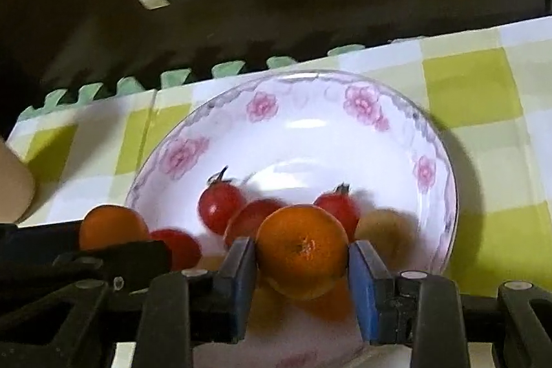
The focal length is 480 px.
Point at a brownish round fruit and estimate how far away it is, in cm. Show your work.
Position in the image: (388, 231)
Edge pixels: (365, 214), (410, 251)
Apparent size = √((410 - 365)² + (251 - 214)²) = 58 px
True size ≈ 2.7 cm
Distance = focal length · true size / apparent size = 480 · 2.7 / 58 = 22.3 cm
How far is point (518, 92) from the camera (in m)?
0.266
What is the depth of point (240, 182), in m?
0.284
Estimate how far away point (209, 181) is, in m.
0.286
